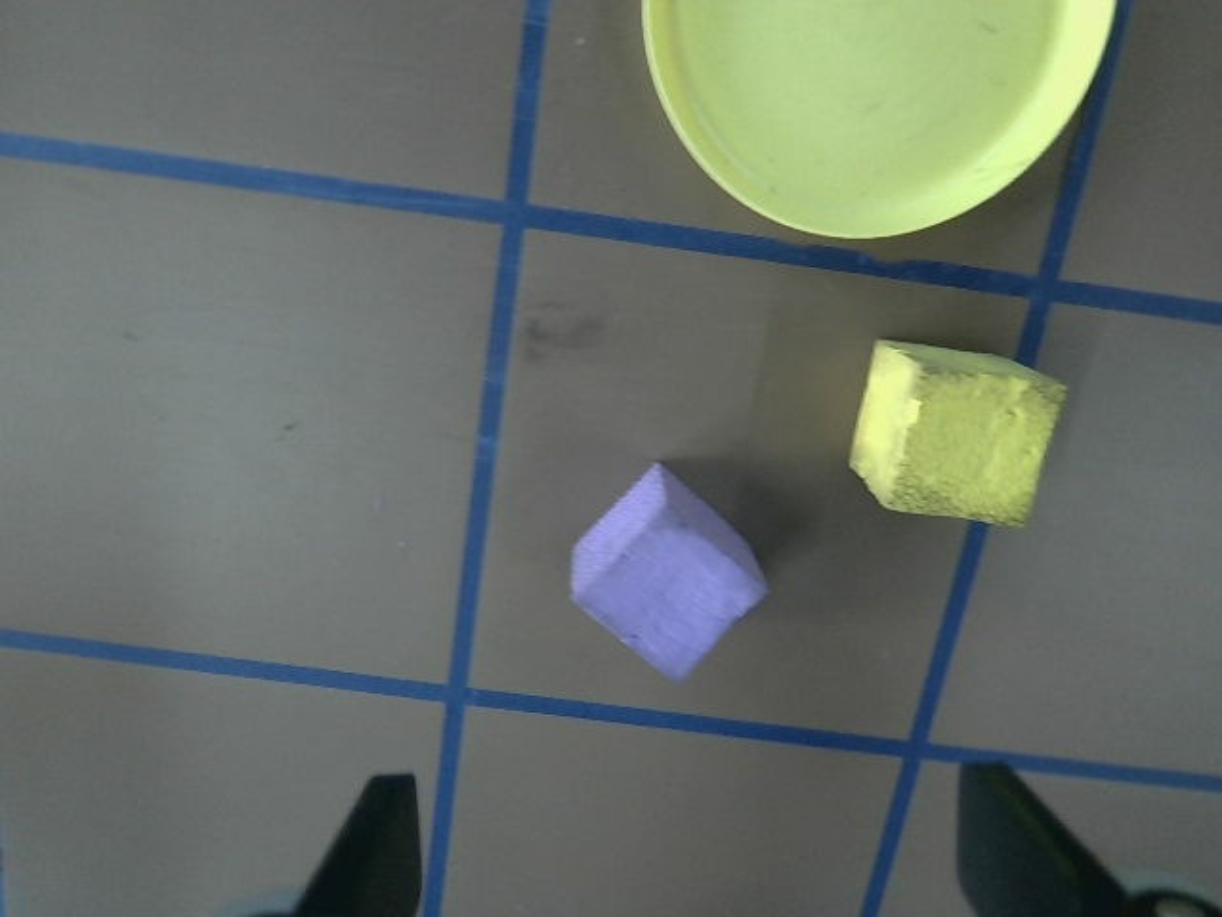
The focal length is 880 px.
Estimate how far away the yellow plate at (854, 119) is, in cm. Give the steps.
True span ≈ 16.0 cm
Edge pixels: (671, 119), (1068, 119)
Apparent span = 1068 - 671 = 397 px
Distance = focal length × true span / apparent span = 880 × 16.0 / 397 = 35.5 cm
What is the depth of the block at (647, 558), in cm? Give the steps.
True span ≈ 7.6 cm
Edge pixels: (604, 516), (722, 631)
Apparent span = √((722 - 604)² + (631 - 516)²) = 165 px
Distance = focal length × true span / apparent span = 880 × 7.6 / 165 = 40.5 cm
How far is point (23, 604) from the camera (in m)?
0.44
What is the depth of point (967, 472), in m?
0.35
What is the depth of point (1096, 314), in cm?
39.6
